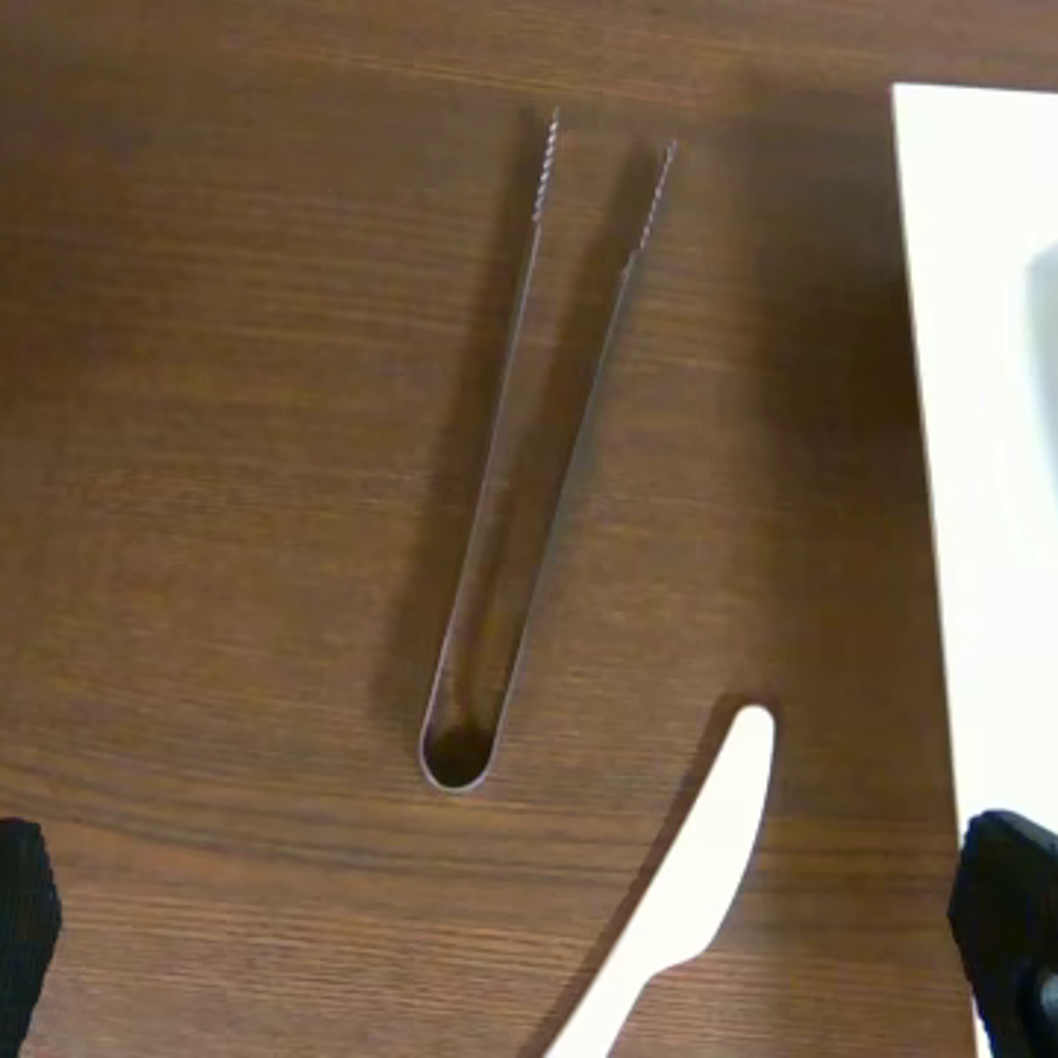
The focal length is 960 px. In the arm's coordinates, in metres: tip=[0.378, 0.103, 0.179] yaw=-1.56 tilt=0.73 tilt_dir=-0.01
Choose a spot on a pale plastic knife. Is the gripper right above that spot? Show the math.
Pale plastic knife: at (668, 936)
Going straight down, the gripper lands at: (490, 823)
Gap right in the picture ≈ 0.052 m
Gap up in the picture ≈ -0.031 m
Picture right, in the arm's axes = (cos(yaw), sin(yaw)) = (cos(-1.56), sin(-1.56)) = (0.011, -1.000)
Picture up, in the arm's axes = (-sin(yaw), cos(yaw)) = (1.000, 0.011)
Move = gap right × picture right + gap up × picture up = 0.052 × (0.011, -1.000) + (-0.031) × (1.000, 0.011) = (-0.030, -0.052) m
New position = tip + move = (0.378, 0.103) + (-0.030, -0.052) = (0.348, 0.051) m
Distance to move = √((-0.030)² + (-0.052)²) = 0.060 m
Lined up (within 0.02 m)? 0.060 ≥ 0.02, so no
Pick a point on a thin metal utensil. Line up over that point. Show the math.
Thin metal utensil: at (459, 718)
Going straight down, the gripper lands at: (490, 823)
Gap right in the picture ≈ -0.010 m
Gap up in the picture ≈ 0.030 m
Picture right, in the arm's axes = (cos(yaw), sin(yaw)) = (cos(-1.56), sin(-1.56)) = (0.011, -1.000)
Picture up, in the arm's axes = (-sin(yaw), cos(yaw)) = (1.000, 0.011)
Move = gap right × picture right + gap up × picture up = -0.010 × (0.011, -1.000) + 0.030 × (1.000, 0.011) = (0.030, 0.010) m
New position = tip + move = (0.378, 0.103) + (0.030, 0.010) = (0.408, 0.113) m
Distance to move = √(0.030² + 0.010²) = 0.032 m
Lined up before moving (within 0.02 m)? 0.032 ≥ 0.02, so no
